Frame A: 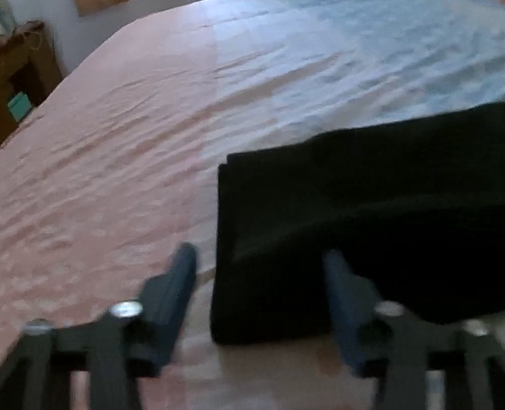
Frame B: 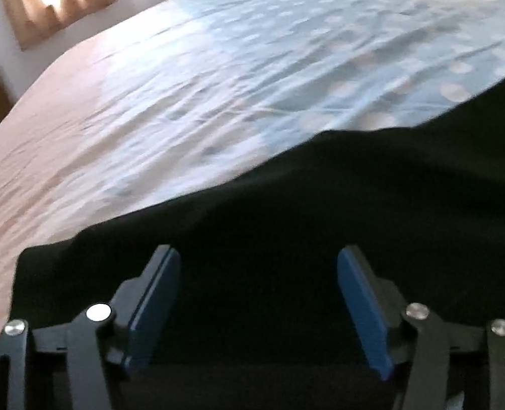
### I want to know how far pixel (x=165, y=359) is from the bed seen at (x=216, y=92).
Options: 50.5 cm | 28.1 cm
28.1 cm

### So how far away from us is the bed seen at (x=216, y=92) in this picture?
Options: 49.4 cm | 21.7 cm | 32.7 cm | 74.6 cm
32.7 cm

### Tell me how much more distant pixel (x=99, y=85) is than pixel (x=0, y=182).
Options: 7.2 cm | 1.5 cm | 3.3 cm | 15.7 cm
15.7 cm

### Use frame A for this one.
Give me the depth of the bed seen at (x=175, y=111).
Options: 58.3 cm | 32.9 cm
32.9 cm

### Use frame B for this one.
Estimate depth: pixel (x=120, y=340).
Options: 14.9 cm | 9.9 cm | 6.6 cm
6.6 cm

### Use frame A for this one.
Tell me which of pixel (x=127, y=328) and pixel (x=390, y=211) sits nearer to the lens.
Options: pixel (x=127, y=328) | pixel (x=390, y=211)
pixel (x=127, y=328)

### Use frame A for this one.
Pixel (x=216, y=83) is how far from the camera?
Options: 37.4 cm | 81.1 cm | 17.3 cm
37.4 cm

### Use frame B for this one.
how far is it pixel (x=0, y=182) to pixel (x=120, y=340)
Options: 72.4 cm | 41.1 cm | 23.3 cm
41.1 cm

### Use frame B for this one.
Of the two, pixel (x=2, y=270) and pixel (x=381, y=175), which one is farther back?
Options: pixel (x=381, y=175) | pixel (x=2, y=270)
pixel (x=2, y=270)

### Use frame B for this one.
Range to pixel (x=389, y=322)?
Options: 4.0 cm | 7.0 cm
7.0 cm

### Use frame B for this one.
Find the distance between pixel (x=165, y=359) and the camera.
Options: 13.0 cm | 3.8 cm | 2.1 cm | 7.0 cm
13.0 cm

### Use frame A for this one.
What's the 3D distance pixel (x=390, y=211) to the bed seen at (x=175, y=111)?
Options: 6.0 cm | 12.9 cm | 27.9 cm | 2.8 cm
27.9 cm

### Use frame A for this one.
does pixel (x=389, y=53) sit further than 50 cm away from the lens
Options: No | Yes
No

